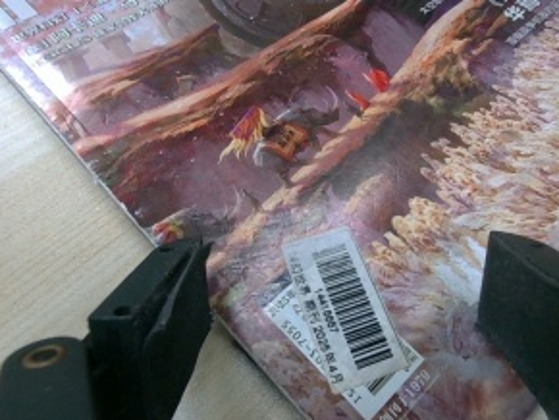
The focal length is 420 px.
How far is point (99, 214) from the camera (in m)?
0.12
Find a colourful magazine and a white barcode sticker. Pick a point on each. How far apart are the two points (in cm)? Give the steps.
Colourful magazine: pixel (334, 133), depth ≈ 13.1 cm
White barcode sticker: pixel (353, 332), depth ≈ 10.1 cm
Gap across the image ≈ 5.5 cm
Depth gap = 13.1 - 10.1 = 3.0 cm
Distance = √(gap across the image² + depth gap²) = √(5.5² + 3.0²) = 6.3 cm
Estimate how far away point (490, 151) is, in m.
0.13
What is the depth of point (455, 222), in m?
0.12
